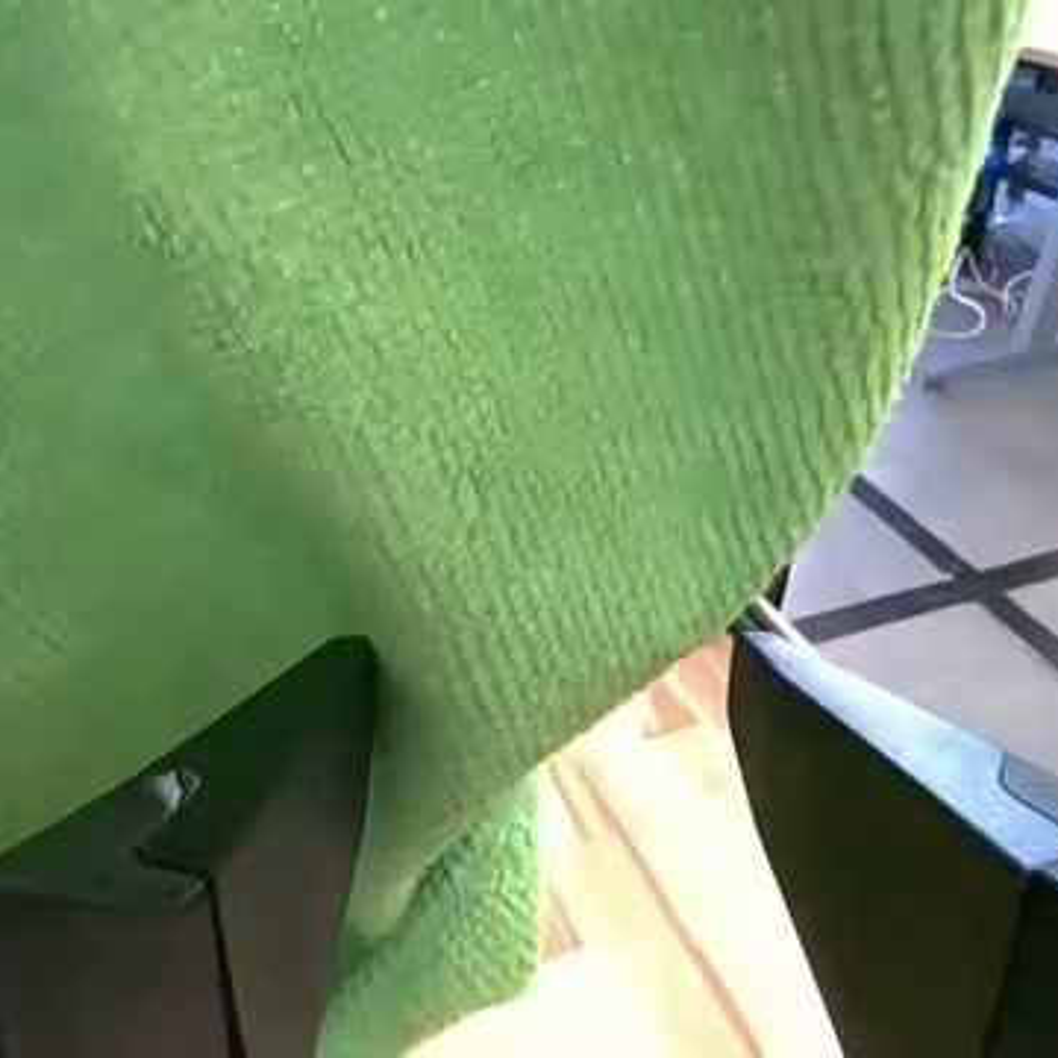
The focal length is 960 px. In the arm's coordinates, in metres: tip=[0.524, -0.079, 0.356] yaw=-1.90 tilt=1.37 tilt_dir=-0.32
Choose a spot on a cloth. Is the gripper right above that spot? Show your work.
Cloth: at (433, 351)
Going straight down, the gripper lands at: (577, 687)
Offset right in the picture ≈ -0.015 m
Offset up in the picture ≈ 0.007 m
Picture right, in the arm's axes = (cos(yaw), sin(yaw)) = (cos(-1.90), sin(-1.90)) = (-0.323, -0.946)
Picture up, in the arm's axes = (-sin(yaw), cos(yaw)) = (0.946, -0.323)
Move = offset right × picture right + offset up × picture up = -0.015 × (-0.323, -0.946) + 0.007 × (0.946, -0.323) = (0.011, 0.012) m
Goal = tip + move = (0.524, -0.079) + (0.011, 0.012) = (0.535, -0.067) m
Length of the move = √(0.011² + 0.012²) = 0.016 m
Lined up (within 0.02 m)? 0.016 < 0.02, so yes
